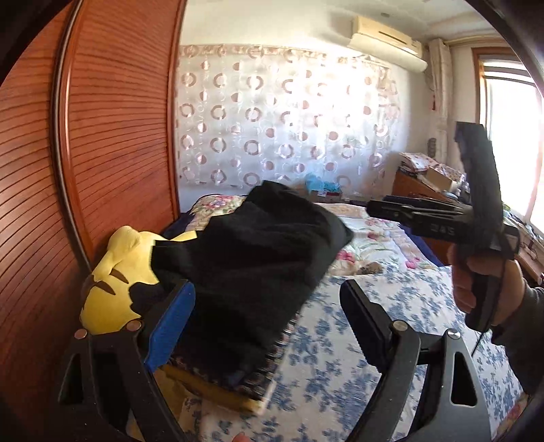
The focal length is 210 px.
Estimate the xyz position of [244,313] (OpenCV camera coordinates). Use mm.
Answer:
(-19, 70, 161)

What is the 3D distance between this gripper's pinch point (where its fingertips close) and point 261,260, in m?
0.08

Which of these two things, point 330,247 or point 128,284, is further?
point 128,284

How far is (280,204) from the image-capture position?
30.4 centimetres

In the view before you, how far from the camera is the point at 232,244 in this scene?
225 mm

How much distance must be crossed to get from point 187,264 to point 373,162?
2.14 metres

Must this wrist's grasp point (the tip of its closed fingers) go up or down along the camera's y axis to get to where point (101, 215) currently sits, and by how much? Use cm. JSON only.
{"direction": "up", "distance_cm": 7.1}

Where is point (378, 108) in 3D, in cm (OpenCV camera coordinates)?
(110.7, -118.3, 160.6)

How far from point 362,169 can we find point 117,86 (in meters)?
2.07

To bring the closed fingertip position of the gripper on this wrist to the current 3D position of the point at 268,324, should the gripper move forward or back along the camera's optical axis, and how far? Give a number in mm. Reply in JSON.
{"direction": "forward", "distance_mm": 35}

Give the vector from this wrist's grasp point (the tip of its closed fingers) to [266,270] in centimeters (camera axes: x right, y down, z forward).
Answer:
(0.0, 0.5, 6.9)

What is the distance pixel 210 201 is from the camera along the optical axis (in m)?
1.25

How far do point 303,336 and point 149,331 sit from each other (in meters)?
0.26

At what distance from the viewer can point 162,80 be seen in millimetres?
656

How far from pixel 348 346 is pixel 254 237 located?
0.683ft

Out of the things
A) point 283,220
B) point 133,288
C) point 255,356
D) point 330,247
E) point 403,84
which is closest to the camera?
point 255,356

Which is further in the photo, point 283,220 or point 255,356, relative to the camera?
point 283,220

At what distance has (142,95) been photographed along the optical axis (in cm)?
55.1

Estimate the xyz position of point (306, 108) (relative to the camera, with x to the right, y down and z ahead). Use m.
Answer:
(0.357, -1.090, 1.652)

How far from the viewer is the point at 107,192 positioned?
1.535 feet

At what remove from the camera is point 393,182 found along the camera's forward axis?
1.96 metres

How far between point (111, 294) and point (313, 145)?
1.91m

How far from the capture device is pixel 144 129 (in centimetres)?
62.6

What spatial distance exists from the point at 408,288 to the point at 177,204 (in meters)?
1.11

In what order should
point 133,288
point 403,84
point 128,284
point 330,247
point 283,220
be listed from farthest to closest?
point 403,84
point 128,284
point 283,220
point 330,247
point 133,288

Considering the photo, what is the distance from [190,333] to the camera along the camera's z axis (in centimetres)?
15.6

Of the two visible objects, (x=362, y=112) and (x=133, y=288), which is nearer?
(x=133, y=288)
